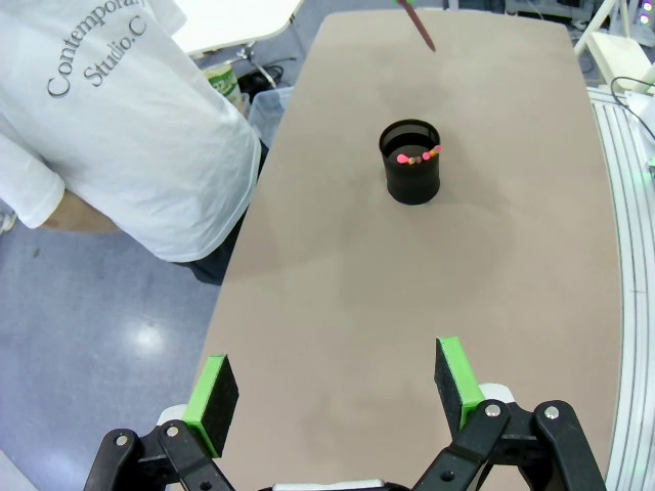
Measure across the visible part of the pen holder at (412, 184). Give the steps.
Physical size ≈ 12.4 cm
Opposite edges: (409, 120), (409, 204)
Apparent size = 204 - 120 = 84 px
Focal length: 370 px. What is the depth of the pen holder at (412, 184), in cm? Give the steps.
Distance from the camera = focal length · physical size / apparent size = 370 · 12.4 / 84 = 54.6 cm
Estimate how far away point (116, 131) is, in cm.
50.8
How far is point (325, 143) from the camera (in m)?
0.636
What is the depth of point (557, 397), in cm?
39.0
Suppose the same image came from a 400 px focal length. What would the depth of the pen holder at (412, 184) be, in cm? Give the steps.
Distance from the camera = focal length · physical size / apparent size = 400 · 12.4 / 84 = 59.0 cm
